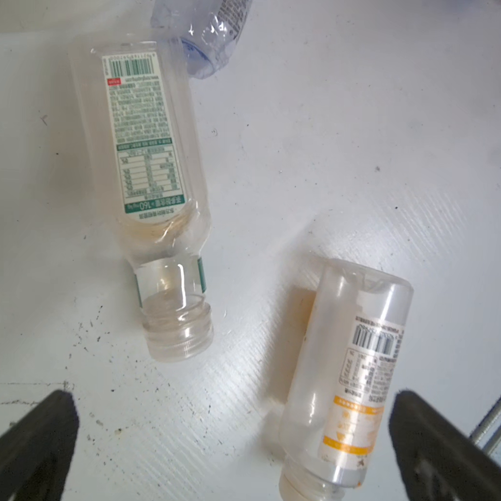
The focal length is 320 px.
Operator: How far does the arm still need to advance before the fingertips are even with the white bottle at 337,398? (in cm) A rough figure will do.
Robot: Still 6 cm.
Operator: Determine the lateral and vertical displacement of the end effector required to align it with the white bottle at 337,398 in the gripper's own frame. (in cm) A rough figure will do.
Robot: It's 6 cm to the right and 8 cm down.
